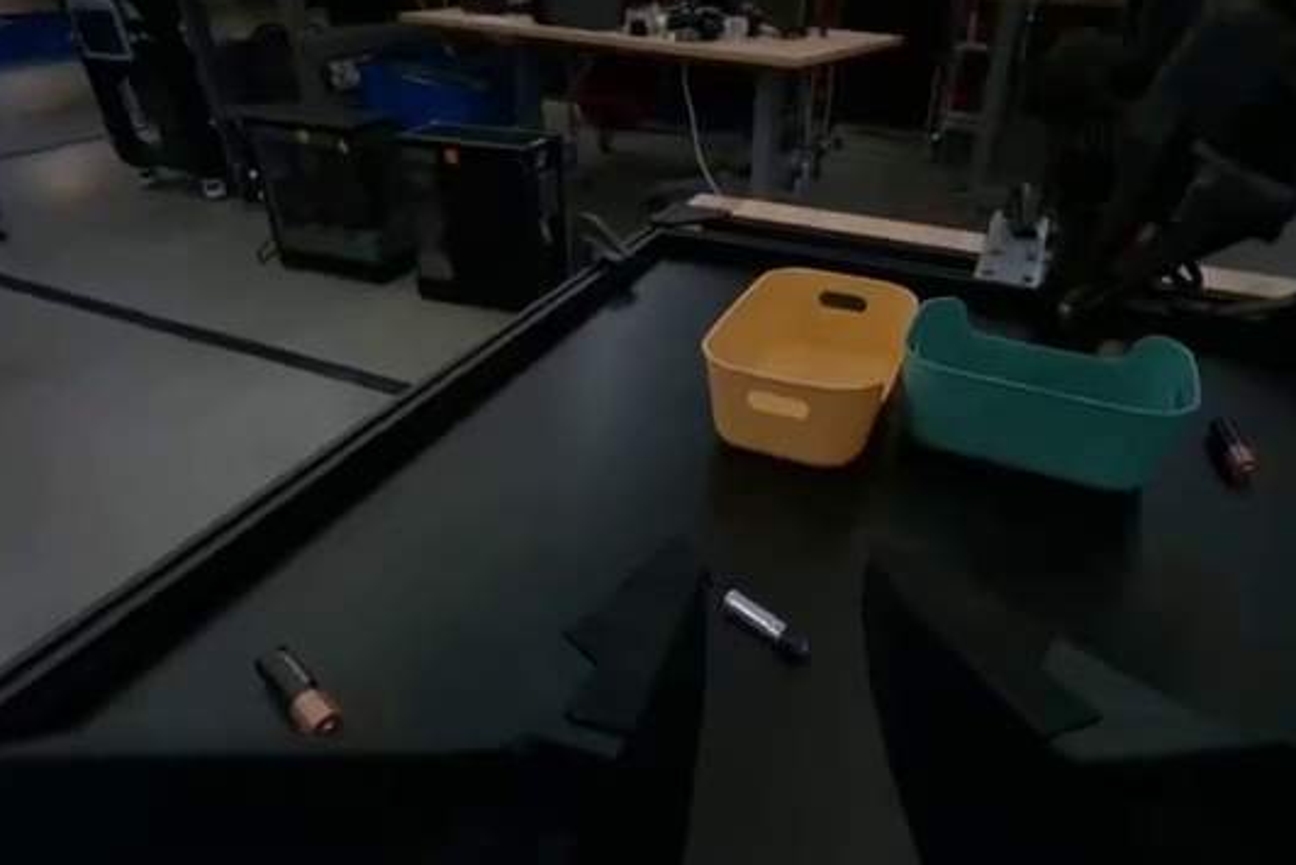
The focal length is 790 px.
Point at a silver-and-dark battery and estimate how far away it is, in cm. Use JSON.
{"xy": [746, 610], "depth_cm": 35.0}
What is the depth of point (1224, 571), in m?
0.38
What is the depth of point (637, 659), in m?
0.07
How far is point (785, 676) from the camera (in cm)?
33.0
